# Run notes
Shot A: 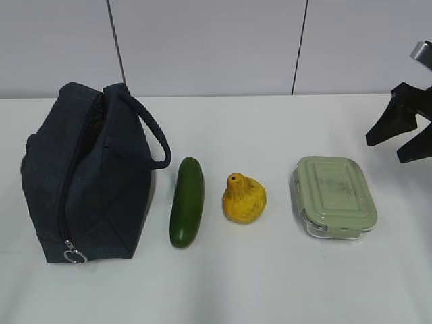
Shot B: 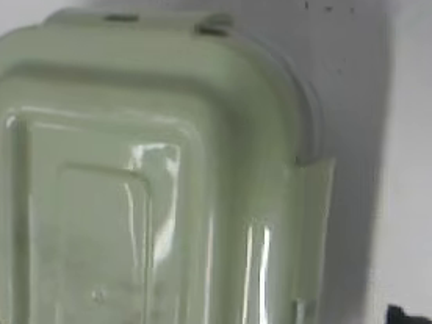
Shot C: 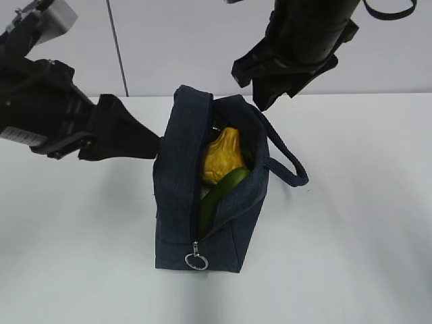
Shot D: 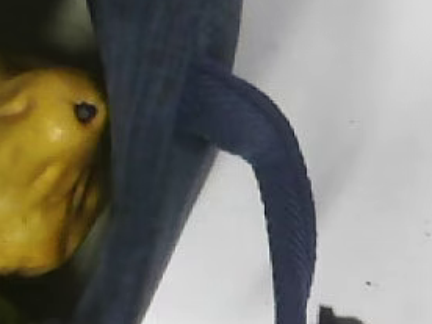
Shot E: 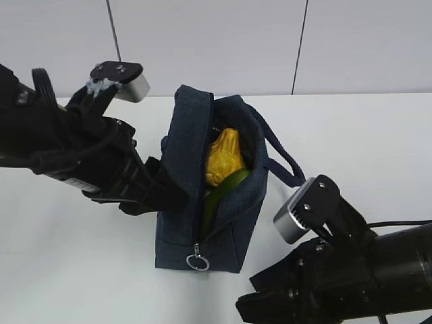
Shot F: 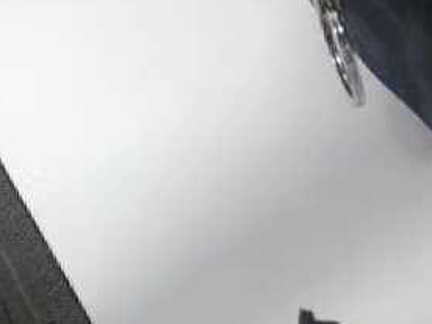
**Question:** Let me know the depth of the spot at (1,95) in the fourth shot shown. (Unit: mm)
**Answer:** 214

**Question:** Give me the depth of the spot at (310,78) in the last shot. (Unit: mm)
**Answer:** 256

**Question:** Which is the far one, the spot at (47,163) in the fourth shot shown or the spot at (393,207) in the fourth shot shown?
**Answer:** spot at (393,207) in the fourth shot shown

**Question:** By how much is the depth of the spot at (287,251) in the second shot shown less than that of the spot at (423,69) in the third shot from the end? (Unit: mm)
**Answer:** 177

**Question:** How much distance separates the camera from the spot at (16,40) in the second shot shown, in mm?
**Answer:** 206

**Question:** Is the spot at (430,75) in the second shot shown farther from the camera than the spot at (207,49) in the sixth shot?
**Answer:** no

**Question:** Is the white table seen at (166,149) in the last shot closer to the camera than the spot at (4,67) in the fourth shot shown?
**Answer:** no

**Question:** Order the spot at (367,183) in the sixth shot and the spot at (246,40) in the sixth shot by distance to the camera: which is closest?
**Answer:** spot at (367,183) in the sixth shot

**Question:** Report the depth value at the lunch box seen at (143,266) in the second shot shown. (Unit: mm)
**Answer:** 194

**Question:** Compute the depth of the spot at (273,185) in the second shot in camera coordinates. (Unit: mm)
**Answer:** 177

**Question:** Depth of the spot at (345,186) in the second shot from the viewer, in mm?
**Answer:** 228

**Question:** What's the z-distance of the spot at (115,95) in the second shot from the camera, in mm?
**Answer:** 189

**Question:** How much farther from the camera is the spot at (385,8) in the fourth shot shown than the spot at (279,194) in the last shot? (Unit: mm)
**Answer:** 116

